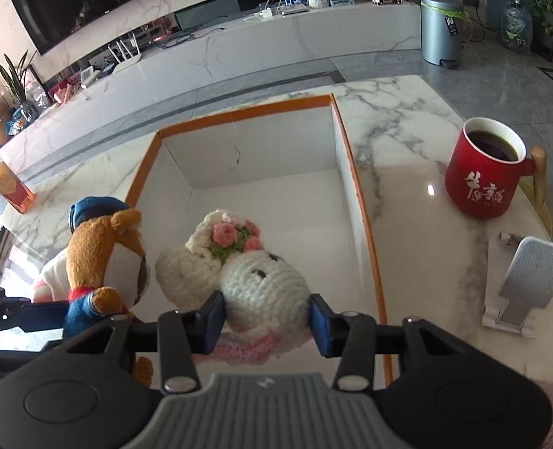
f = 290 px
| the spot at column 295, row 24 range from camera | 1.34 m |
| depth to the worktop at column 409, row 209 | 0.32 m |
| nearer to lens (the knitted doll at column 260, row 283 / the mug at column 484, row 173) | the knitted doll |
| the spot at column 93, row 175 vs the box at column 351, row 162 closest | the box at column 351, row 162 |
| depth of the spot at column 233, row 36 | 1.36 m |
